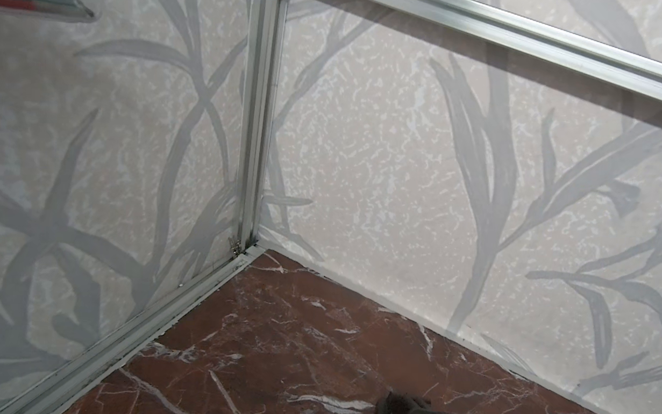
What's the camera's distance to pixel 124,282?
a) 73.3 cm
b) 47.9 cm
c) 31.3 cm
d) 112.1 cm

b

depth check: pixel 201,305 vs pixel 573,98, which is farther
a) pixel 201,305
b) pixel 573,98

a

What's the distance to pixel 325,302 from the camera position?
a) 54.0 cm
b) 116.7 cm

a

